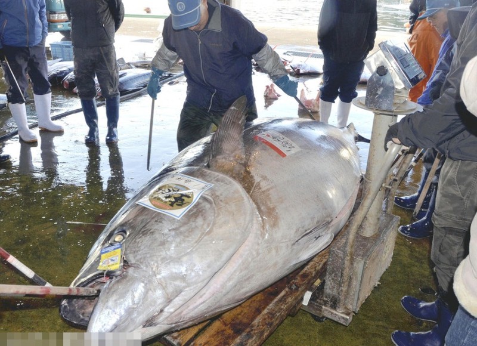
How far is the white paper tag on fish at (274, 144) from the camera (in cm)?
247.1
